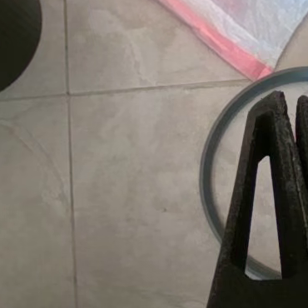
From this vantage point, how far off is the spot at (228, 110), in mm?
620

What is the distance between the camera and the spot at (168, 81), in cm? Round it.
64

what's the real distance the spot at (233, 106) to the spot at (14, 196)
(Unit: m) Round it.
0.28

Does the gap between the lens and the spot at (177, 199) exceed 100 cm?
no

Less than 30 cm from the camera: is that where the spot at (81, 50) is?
no

